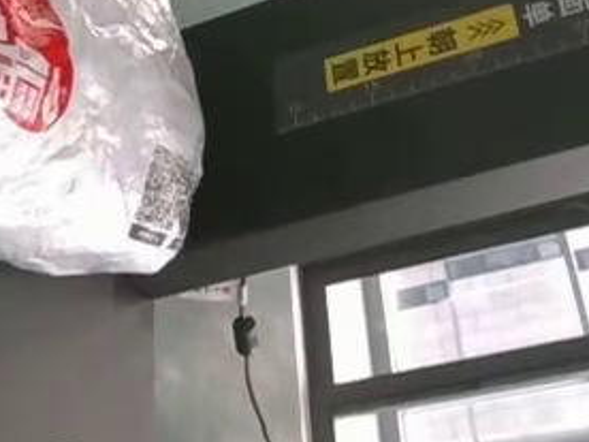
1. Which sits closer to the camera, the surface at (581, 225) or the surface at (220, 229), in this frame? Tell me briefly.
The surface at (220, 229) is closest.
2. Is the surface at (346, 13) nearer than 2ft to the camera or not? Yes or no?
yes
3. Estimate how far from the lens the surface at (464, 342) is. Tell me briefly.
Somewhere near 10.8ft.
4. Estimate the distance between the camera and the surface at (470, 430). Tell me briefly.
Roughly 10.3ft from the viewpoint.
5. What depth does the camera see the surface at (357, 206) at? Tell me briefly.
Approximately 1.4ft.
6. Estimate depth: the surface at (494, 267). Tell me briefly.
Depth: 11.1ft.
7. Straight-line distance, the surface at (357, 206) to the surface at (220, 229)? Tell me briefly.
Close to 0.2ft.
